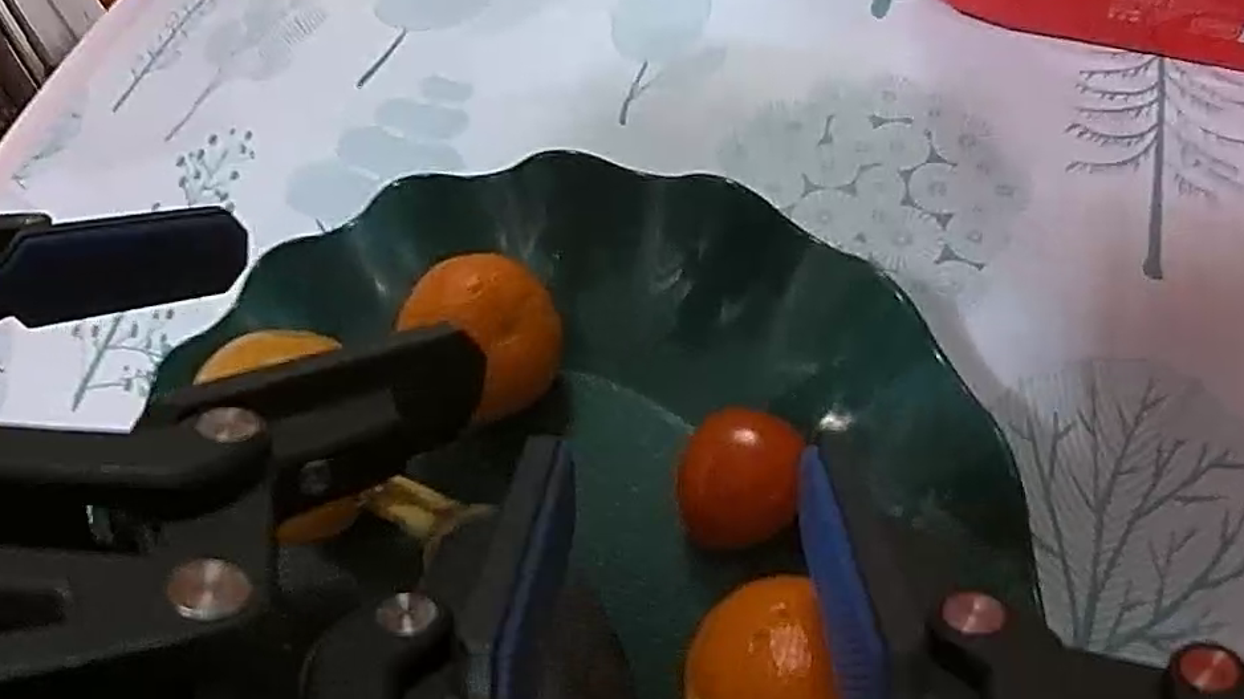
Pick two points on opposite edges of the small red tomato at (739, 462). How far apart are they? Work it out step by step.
Real size ≈ 3.0 cm
Edges: (727, 551), (747, 409)
Apparent size = sqrt((747 - 727)^2 + (551 - 409)^2) = 143 px
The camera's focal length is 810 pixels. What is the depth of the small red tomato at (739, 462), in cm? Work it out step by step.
Depth = focal length * real size / apparent size = 810 * 3.0 / 143 = 17.0 cm
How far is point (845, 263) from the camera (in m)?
0.181
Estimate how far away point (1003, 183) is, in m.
0.216
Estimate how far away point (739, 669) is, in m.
0.124
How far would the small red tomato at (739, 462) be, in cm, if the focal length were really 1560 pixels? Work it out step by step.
Depth = focal length * real size / apparent size = 1560 * 3.0 / 143 = 32.7 cm
